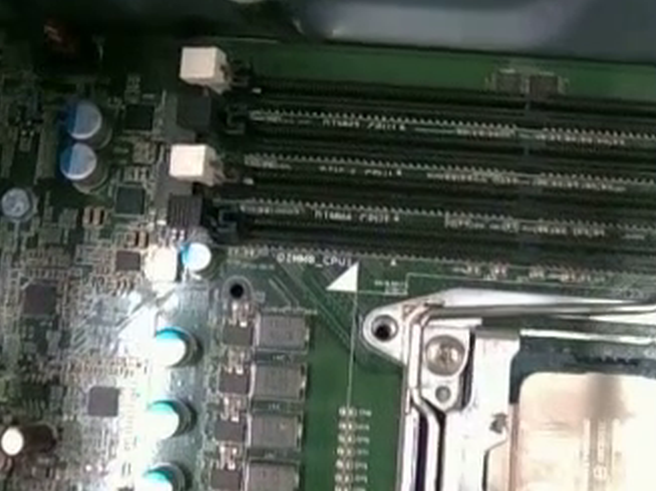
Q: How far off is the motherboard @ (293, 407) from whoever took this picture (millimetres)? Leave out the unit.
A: 166
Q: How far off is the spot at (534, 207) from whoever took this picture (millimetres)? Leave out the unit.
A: 174
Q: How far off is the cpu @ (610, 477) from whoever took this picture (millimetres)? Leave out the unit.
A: 158
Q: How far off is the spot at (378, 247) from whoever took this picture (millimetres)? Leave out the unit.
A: 174
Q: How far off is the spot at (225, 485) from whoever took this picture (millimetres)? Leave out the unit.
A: 167
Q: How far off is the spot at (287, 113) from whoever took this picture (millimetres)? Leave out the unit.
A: 179
